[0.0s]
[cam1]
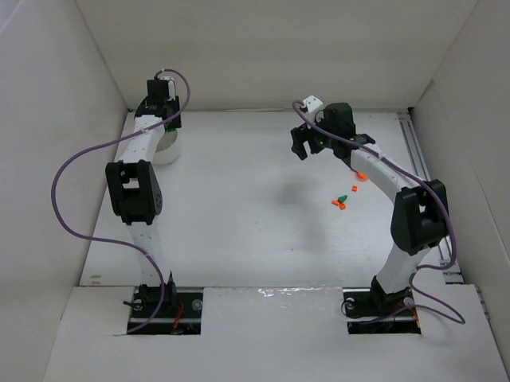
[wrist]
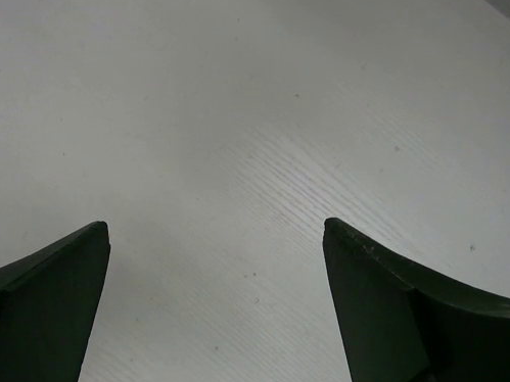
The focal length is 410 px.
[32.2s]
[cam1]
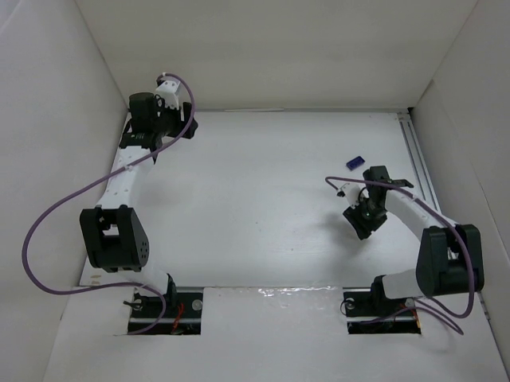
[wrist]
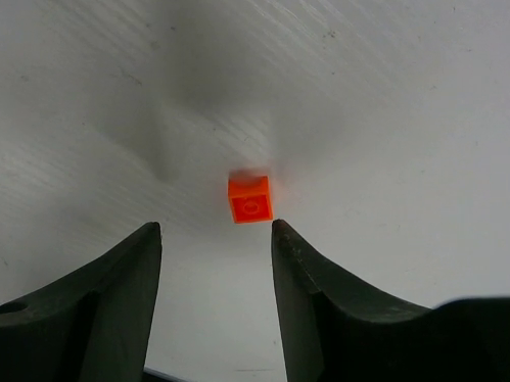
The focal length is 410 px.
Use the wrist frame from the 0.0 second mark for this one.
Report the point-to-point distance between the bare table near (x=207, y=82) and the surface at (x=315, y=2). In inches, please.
4.3 in
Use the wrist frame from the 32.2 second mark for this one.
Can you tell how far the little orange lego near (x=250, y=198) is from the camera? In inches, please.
6.3 in
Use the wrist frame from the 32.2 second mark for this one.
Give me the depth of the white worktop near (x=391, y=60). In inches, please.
5.0 in
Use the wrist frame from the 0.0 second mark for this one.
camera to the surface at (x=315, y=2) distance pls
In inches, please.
12.6 in
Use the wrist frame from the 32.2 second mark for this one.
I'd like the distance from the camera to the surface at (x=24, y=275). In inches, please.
8.1 in
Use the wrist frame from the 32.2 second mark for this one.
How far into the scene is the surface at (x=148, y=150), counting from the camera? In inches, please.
5.9 in
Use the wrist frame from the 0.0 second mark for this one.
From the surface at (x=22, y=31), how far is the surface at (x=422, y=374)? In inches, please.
13.5 in
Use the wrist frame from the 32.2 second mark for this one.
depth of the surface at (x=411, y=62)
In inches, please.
5.1 in
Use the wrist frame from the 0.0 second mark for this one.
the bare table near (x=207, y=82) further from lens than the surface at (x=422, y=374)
yes
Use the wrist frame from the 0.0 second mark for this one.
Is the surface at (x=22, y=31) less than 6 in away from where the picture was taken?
no
